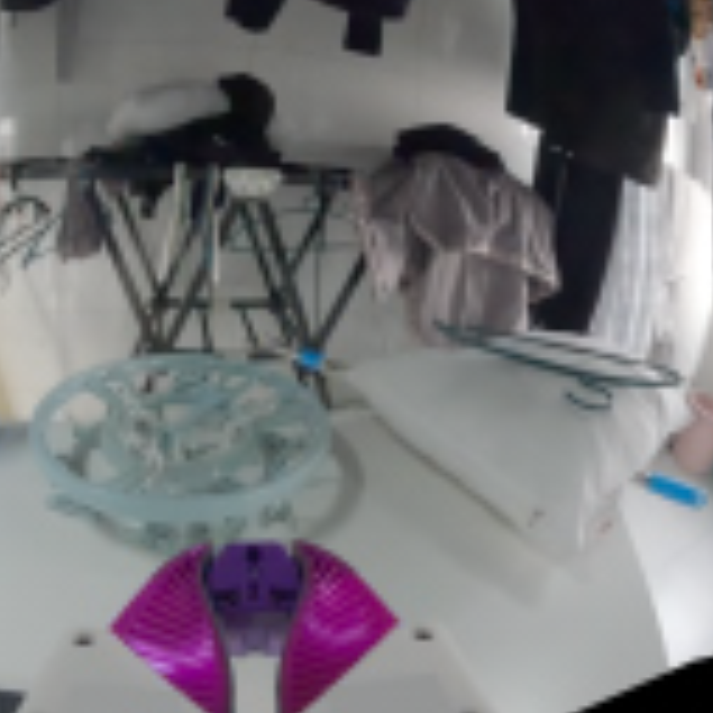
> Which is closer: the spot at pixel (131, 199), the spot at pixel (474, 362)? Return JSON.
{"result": "spot at pixel (474, 362)"}
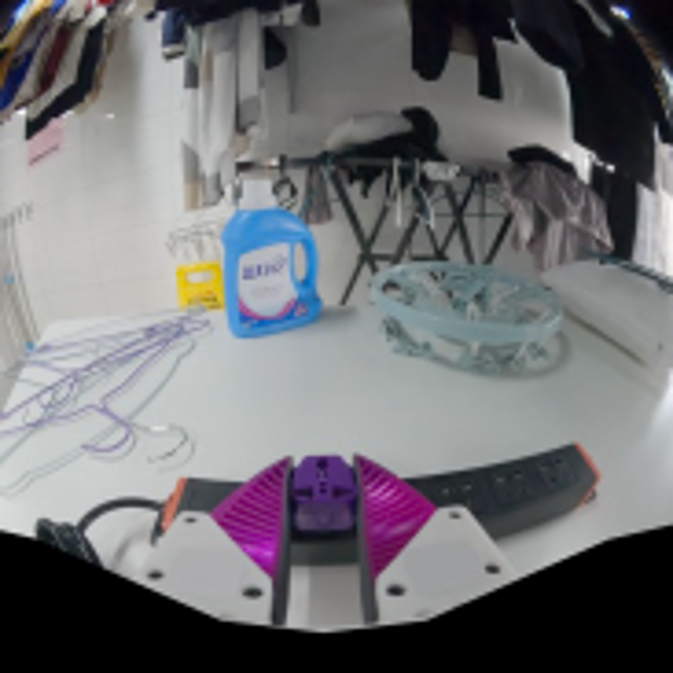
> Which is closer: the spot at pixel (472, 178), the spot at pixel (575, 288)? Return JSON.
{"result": "spot at pixel (575, 288)"}
